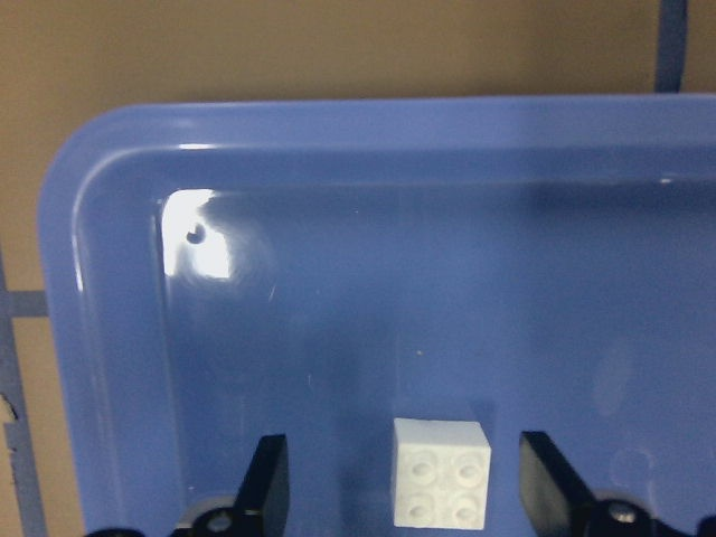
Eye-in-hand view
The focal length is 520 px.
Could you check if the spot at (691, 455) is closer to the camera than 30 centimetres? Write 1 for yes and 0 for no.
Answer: 1
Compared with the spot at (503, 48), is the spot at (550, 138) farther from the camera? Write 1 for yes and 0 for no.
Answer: 0
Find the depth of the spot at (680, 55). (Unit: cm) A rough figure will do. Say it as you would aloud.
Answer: Seventeen centimetres.
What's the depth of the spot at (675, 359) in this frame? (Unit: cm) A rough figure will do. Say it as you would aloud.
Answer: Nineteen centimetres.
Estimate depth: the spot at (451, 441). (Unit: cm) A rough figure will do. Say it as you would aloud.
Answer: Nineteen centimetres.
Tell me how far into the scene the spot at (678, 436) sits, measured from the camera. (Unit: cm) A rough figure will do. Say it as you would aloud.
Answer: Twenty centimetres.
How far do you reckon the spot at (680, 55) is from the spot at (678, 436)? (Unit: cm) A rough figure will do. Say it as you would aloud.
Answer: Fourteen centimetres.
